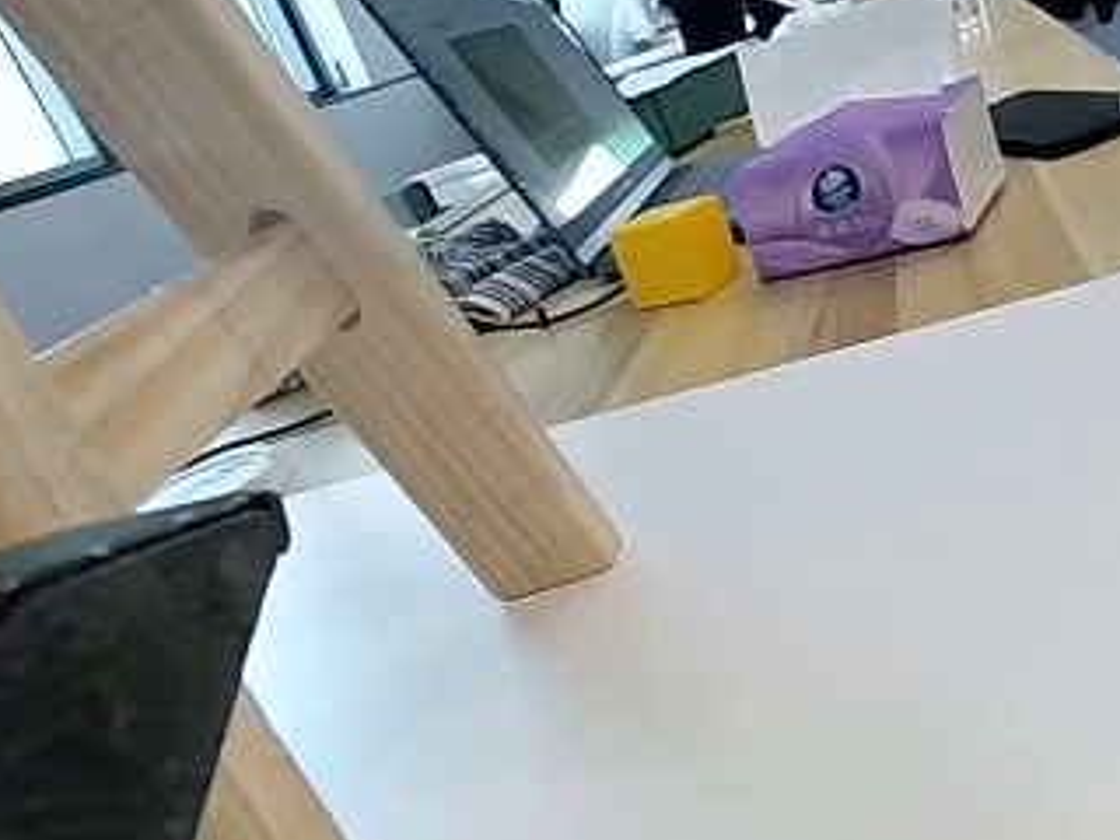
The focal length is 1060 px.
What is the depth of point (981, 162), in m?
0.586
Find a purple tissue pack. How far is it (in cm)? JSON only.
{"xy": [880, 176], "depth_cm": 54.1}
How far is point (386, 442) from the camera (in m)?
0.274
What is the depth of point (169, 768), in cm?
8.2
